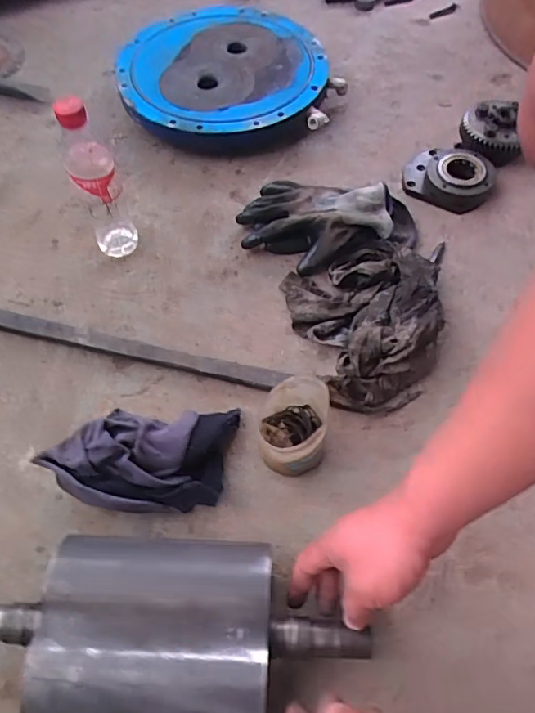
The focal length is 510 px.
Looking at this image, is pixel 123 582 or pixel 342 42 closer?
pixel 123 582

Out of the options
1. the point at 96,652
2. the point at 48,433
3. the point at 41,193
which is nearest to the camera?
the point at 96,652

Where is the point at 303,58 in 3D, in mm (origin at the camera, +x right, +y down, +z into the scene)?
(66, -539, 921)

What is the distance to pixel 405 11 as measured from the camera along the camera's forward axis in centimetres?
113.6

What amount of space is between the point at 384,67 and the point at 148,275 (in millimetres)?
652

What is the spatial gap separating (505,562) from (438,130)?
722 mm

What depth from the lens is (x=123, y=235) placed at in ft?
2.48

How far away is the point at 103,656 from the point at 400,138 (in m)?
0.85

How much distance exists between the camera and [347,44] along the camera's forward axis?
1.05 meters

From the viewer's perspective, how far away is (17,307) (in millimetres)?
703

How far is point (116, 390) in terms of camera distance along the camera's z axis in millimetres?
632

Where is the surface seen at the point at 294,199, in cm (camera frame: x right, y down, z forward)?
(3.9, -22.8, 73.9)

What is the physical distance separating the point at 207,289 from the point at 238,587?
1.335 feet

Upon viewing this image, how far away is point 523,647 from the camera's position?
484 mm

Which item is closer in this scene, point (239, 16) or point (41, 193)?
point (41, 193)

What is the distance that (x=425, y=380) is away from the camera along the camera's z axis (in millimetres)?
629

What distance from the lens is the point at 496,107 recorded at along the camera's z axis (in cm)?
80.2

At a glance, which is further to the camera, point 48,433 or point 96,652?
point 48,433

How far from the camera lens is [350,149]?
2.851 ft

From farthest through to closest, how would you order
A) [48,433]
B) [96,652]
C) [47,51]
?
[47,51]
[48,433]
[96,652]

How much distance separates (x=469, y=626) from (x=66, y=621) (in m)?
0.38

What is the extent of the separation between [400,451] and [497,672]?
225mm

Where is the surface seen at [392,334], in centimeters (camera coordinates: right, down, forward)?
(14.6, -2.6, 59.8)
